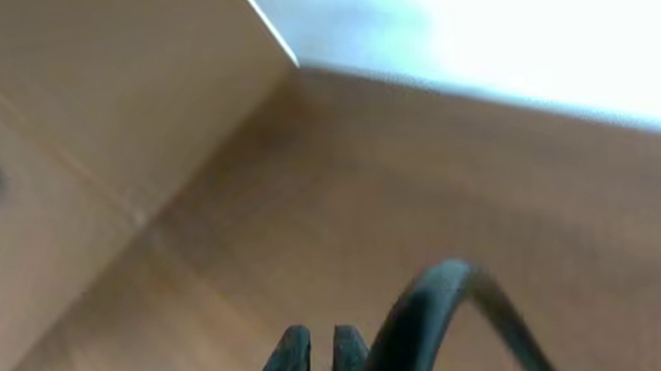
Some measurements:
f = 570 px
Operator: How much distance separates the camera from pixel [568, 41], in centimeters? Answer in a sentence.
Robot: The range from the camera to pixel [568, 41] is 59.3 centimeters.
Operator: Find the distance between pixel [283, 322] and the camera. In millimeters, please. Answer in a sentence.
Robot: Along the camera's viewing axis, pixel [283, 322] is 702 millimeters out.
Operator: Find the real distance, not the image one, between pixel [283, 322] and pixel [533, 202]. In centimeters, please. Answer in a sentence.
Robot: Taking depth into account, pixel [283, 322] and pixel [533, 202] are 32.6 centimeters apart.
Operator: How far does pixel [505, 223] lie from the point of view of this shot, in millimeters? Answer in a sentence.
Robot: From the lens, pixel [505, 223] is about 632 millimeters away.
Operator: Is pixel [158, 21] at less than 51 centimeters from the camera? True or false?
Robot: False.
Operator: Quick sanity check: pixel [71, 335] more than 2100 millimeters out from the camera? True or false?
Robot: False.
